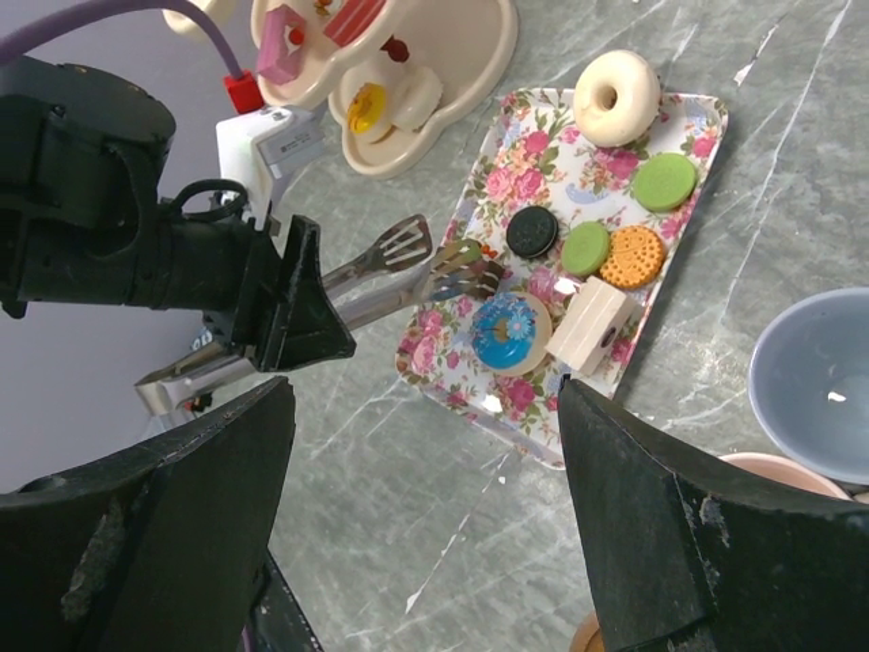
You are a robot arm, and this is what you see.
* **further back: the cream donut at (x=617, y=95) or the floral tray:** floral tray
* **the cream donut at (x=617, y=95) width (inches):** 2.6
